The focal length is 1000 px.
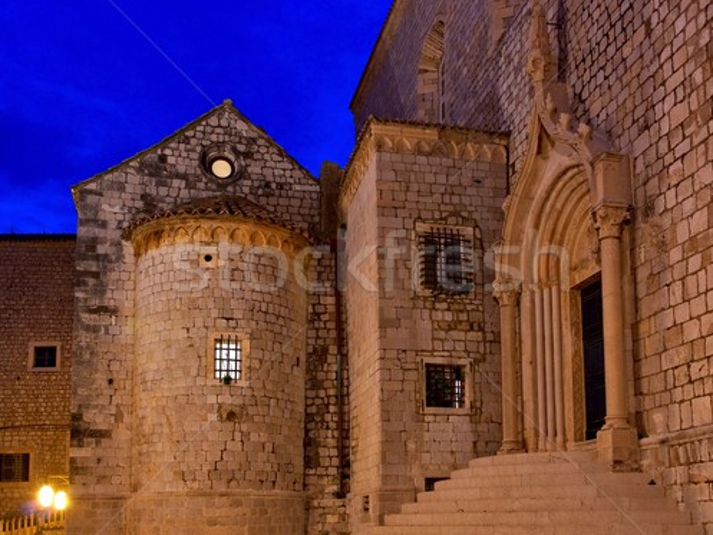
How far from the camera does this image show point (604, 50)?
14.0m

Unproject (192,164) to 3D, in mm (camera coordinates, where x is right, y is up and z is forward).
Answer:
(-3553, 2244, 21666)

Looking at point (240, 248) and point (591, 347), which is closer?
point (591, 347)

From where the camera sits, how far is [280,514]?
63.1 feet

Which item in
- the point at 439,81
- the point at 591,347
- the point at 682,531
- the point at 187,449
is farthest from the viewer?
the point at 439,81

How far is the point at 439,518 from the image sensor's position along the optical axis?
44.4 ft

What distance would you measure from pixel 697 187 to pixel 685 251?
2.52 feet

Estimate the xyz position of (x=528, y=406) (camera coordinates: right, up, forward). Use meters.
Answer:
(2.72, -2.20, 15.69)

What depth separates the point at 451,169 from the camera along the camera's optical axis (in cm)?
1791

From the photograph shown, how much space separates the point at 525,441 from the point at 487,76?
23.6 feet

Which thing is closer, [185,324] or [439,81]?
[185,324]

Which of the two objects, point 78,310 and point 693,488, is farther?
point 78,310

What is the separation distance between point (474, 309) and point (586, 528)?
6474 millimetres

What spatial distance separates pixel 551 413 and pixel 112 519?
9.39 m

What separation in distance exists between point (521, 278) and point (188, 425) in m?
7.05

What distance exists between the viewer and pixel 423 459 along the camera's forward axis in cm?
1664

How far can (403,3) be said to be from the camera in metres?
26.3

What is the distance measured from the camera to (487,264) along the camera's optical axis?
1772 centimetres

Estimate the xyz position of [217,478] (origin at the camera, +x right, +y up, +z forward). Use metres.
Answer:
(-2.61, -3.96, 18.73)

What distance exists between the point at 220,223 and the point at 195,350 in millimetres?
2552

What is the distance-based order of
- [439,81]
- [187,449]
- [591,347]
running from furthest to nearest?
[439,81] → [187,449] → [591,347]

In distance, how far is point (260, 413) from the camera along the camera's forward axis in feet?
63.5

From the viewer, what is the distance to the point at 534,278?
52.2 feet
